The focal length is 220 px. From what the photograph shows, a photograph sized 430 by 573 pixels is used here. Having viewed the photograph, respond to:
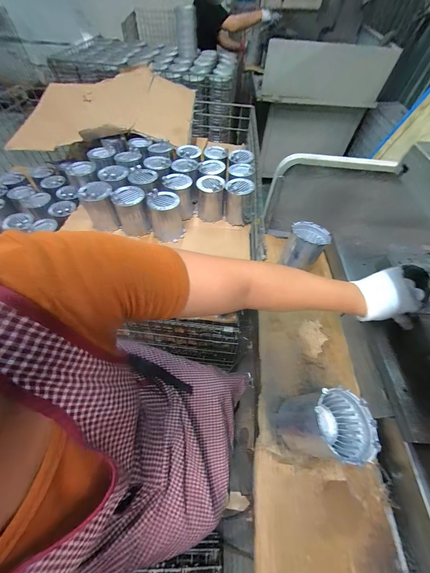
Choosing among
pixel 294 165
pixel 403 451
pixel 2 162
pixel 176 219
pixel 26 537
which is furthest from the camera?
pixel 2 162

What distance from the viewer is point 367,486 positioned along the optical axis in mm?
364

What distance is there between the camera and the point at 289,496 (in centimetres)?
34.4

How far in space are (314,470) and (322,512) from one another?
0.05m

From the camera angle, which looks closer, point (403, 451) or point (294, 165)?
point (403, 451)

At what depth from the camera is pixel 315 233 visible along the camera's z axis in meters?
0.57

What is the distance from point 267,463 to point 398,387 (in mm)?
256

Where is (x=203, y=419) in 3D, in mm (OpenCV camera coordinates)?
(-27, 326, 535)

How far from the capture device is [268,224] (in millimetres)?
693

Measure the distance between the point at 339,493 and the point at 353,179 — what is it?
0.66m

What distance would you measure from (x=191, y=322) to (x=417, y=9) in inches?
88.09

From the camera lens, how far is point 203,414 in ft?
1.77

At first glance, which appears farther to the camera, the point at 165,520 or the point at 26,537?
the point at 165,520

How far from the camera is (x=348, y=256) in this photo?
594mm

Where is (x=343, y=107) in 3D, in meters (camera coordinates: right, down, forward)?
(0.904, -1.267, 1.536)

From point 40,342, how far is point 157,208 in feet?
1.57

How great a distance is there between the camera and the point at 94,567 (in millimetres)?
356

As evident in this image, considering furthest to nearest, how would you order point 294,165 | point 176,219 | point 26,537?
point 176,219
point 294,165
point 26,537

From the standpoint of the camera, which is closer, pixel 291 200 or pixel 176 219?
pixel 291 200

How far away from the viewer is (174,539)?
41.8 cm

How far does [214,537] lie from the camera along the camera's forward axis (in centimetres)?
78.4

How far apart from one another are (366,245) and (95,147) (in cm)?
92.4

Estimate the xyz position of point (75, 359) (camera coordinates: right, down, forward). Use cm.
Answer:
(-13.6, 7.1, 21.2)
